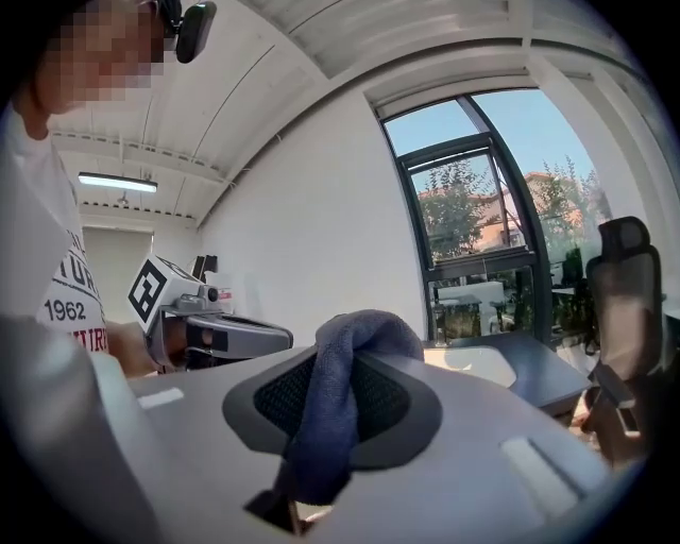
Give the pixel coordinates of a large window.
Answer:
[483, 228]

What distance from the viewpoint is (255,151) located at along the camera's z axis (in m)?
1.59

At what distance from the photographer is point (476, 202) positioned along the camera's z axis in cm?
88.8

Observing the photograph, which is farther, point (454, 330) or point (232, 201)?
point (232, 201)

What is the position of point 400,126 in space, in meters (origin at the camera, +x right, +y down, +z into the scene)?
(0.601, -1.355, 1.179)

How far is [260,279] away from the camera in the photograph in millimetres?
1569

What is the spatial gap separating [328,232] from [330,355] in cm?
106.9

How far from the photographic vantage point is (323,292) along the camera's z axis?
1.12 meters

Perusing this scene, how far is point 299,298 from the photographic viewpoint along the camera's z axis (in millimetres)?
1249

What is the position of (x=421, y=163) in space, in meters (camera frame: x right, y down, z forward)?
(0.670, -0.840, 1.056)

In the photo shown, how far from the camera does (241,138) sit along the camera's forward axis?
1.51 meters

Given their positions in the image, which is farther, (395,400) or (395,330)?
(395,330)

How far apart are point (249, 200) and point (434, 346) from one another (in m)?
2.33

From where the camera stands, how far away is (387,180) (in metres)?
0.88

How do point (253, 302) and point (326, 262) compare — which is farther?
point (253, 302)

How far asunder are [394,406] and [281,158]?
6.640ft

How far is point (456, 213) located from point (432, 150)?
1.738ft

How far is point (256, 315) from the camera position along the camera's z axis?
1.61 m
